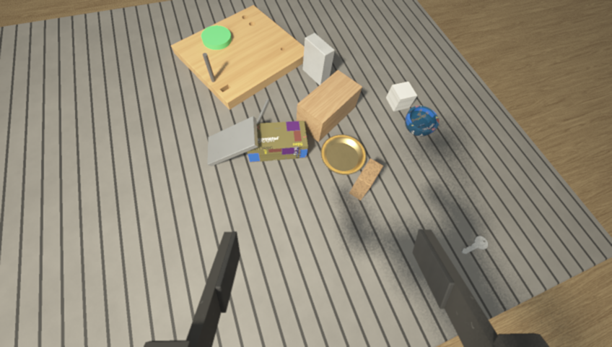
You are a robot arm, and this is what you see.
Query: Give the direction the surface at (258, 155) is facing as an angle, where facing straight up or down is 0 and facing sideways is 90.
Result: Approximately 90 degrees
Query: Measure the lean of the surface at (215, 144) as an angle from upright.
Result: Approximately 58 degrees
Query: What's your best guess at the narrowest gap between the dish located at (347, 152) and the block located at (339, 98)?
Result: Approximately 0.010 metres
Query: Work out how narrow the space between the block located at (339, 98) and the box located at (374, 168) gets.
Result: Approximately 0.085 metres
